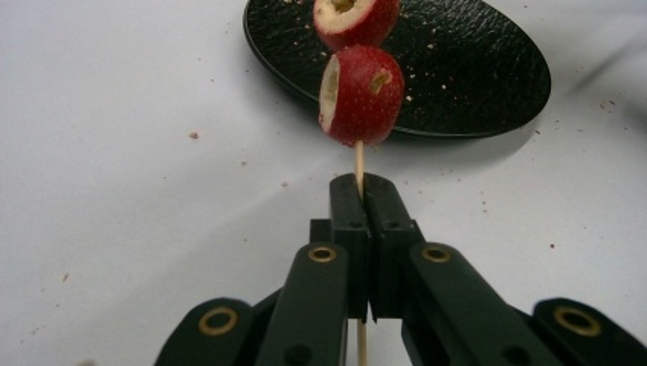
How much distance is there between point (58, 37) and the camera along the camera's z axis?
20.8 centimetres

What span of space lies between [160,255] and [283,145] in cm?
8.0

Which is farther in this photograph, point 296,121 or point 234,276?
point 296,121

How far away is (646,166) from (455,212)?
14.7 centimetres

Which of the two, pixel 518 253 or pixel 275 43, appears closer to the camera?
pixel 518 253

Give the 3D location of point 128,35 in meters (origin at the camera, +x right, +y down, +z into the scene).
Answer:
(-0.130, -0.098, 0.219)

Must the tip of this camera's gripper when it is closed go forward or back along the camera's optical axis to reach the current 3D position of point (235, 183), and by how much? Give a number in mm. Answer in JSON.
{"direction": "forward", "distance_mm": 46}

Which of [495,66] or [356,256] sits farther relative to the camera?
[495,66]

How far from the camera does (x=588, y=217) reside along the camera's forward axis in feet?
0.580

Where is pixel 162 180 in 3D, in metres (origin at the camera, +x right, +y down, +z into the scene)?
(-0.076, -0.001, 0.155)

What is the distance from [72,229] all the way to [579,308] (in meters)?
0.167

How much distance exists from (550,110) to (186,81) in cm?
24.6

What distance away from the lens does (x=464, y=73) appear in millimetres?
227

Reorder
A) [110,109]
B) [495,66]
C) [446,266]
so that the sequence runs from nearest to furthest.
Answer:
1. [446,266]
2. [110,109]
3. [495,66]

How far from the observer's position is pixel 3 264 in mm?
124

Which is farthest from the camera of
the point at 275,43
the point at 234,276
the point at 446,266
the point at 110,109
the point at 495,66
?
the point at 495,66

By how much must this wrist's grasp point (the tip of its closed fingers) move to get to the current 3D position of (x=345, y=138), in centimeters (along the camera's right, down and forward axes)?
(-0.4, -2.0, -2.3)

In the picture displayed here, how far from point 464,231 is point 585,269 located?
5.9cm

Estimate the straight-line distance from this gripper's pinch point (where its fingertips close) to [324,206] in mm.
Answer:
46

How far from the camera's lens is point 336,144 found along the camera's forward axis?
0.184 m

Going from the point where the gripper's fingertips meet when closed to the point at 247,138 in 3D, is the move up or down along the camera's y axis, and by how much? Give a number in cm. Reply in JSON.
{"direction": "up", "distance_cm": 3.2}

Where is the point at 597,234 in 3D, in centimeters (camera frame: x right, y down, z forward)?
(14.2, 2.6, 17.0)

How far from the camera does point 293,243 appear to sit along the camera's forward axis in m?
0.144

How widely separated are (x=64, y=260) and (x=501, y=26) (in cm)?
31.2

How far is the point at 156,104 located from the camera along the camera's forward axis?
184 mm

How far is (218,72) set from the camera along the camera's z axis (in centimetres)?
20.8

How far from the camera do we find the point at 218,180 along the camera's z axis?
159 millimetres
